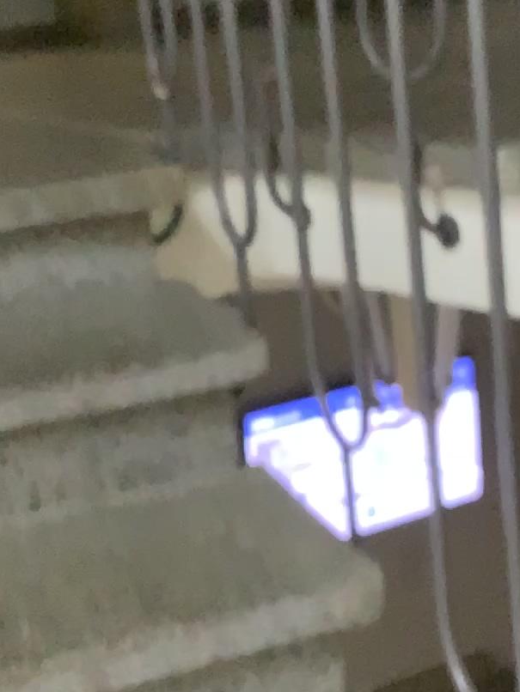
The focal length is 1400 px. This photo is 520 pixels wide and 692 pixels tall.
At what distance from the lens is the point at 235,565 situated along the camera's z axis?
1400 mm

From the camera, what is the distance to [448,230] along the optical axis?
1488 mm

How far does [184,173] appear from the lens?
5.72ft

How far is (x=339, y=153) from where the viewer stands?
1680mm

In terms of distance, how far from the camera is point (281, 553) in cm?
142

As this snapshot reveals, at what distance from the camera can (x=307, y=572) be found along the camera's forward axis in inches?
54.2

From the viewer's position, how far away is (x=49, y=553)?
1458 mm

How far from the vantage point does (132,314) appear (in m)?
1.65

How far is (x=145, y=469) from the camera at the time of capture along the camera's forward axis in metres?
1.57
